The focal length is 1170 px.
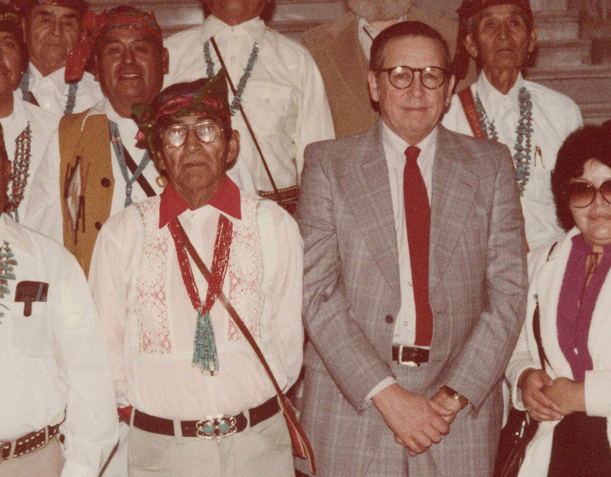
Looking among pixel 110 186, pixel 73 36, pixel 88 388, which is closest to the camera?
pixel 88 388

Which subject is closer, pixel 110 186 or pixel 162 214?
pixel 162 214

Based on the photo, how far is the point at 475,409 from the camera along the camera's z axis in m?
3.43

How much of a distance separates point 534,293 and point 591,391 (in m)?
0.40

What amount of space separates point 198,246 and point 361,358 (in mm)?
584

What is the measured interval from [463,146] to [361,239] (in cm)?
45

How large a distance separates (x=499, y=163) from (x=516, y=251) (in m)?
0.28

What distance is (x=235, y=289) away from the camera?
3.45m

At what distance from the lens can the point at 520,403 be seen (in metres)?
3.54

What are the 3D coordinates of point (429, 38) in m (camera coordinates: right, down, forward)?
(0.37, -0.60, 3.49)

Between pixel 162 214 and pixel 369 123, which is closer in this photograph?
pixel 162 214

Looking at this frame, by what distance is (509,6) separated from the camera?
4418 mm

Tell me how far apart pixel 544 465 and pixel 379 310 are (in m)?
0.65

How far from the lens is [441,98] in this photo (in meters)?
3.55

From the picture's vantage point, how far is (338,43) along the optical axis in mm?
4925

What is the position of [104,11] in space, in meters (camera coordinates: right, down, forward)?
(-0.75, -0.85, 4.31)

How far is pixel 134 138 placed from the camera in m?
4.13

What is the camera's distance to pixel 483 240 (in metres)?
3.53

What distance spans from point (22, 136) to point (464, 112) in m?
1.73

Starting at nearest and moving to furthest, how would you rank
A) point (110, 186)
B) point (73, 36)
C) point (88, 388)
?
point (88, 388) < point (110, 186) < point (73, 36)

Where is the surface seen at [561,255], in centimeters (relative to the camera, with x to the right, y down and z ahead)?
(77, 5, 352)

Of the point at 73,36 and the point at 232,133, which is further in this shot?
the point at 73,36

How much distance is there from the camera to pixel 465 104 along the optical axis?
4.45 meters
